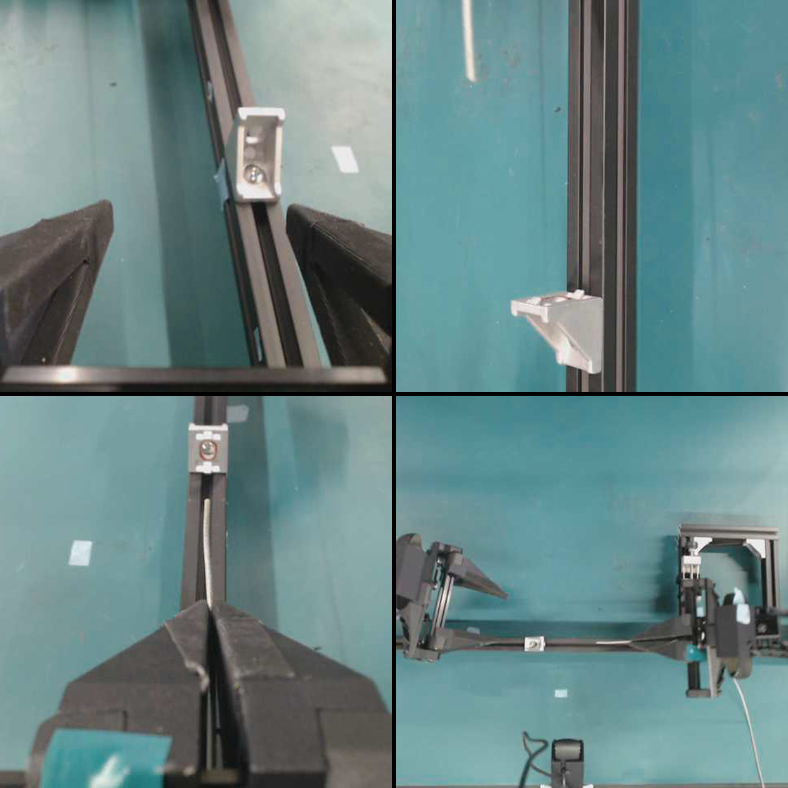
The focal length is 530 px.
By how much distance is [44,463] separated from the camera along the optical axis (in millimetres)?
339

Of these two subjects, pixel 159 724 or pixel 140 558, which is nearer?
pixel 159 724

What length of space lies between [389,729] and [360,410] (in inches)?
13.49

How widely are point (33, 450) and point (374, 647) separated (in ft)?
0.798

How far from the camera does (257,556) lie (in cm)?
29.0

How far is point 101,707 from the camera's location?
0.254ft

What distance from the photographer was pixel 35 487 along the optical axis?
32.5 cm

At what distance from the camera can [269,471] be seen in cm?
33.2

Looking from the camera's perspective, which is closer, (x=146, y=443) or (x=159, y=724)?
(x=159, y=724)

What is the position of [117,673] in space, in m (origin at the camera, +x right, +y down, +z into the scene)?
(-0.013, 0.014, 0.089)

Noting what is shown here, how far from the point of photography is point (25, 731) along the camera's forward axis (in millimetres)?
230

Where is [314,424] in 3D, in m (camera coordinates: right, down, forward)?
(0.081, -0.114, 0.363)

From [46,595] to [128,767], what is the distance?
0.220m

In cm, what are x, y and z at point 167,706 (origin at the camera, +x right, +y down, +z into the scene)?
(-0.4, 1.7, 7.8)

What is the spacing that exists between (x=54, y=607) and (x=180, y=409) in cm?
18.1

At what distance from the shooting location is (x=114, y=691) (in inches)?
3.21

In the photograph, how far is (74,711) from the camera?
0.077 meters

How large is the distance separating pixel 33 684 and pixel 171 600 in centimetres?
7.8

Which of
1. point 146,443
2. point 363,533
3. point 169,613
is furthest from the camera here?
point 146,443

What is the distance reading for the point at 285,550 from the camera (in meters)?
0.292

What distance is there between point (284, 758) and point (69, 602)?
21.6cm

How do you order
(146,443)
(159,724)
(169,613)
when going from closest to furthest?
(159,724) → (169,613) → (146,443)
